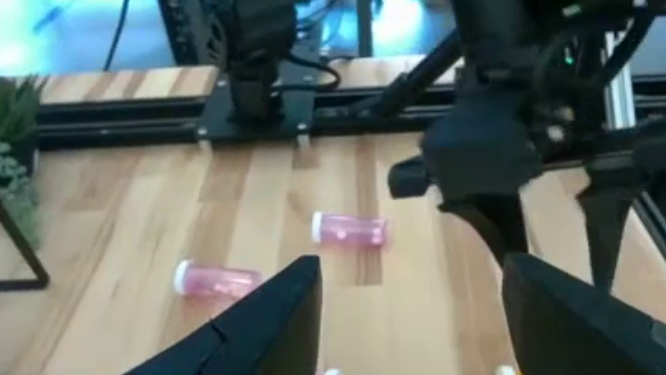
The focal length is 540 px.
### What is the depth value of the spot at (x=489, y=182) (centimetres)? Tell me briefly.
In camera coordinates, the spot at (x=489, y=182) has a depth of 25.3 centimetres.

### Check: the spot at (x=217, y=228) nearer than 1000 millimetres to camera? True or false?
true

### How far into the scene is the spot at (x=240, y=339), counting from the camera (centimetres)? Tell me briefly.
In this image, the depth of the spot at (x=240, y=339) is roughly 7.0 centimetres.

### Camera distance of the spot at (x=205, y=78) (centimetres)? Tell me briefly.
In camera coordinates, the spot at (x=205, y=78) has a depth of 71.9 centimetres.

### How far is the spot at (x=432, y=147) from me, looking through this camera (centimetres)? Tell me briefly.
The depth of the spot at (x=432, y=147) is 25.6 centimetres.

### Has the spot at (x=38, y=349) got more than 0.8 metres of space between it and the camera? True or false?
false

